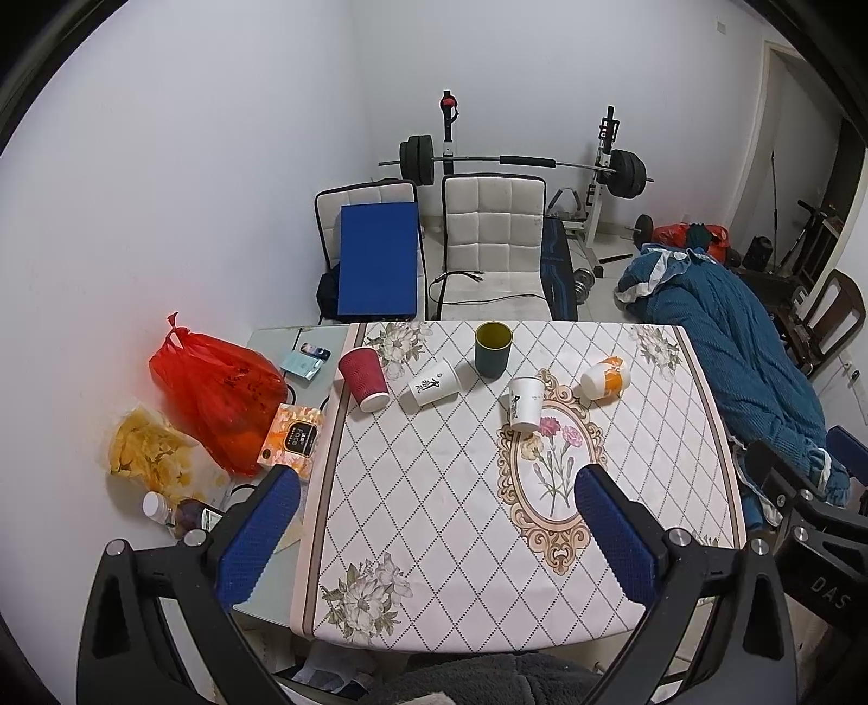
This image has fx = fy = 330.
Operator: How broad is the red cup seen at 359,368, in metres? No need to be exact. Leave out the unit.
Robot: 0.07
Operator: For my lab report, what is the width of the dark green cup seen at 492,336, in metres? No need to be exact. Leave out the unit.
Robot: 0.07
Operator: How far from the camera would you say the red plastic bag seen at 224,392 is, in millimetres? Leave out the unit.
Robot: 534
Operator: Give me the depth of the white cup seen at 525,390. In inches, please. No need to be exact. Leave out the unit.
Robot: 24
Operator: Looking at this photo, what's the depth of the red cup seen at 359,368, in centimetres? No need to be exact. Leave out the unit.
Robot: 64
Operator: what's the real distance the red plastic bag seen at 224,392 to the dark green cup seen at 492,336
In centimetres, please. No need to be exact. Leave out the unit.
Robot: 54
